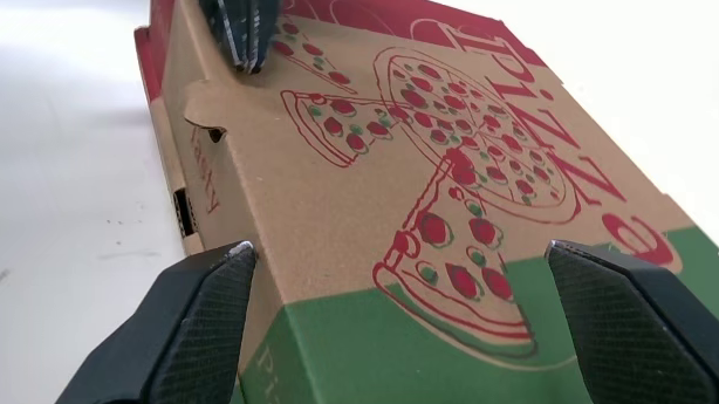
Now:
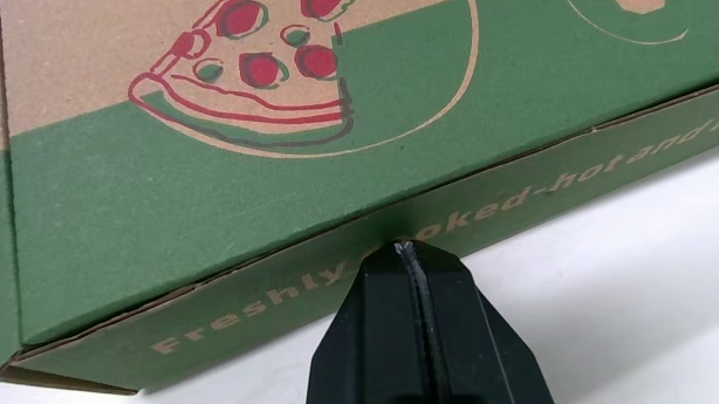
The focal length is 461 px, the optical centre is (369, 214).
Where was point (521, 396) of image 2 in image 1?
on the gripper
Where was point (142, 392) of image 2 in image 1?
out of view
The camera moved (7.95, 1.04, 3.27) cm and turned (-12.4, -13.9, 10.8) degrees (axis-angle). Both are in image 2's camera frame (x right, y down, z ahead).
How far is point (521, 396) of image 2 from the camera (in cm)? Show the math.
Match in image 1: it moves with the camera, so can't triangulate
Depth by eye ≈ 6.0 cm
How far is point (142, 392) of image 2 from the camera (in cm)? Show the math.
Match in image 1: out of view, so can't triangulate
Depth by eye ≈ 12.4 cm
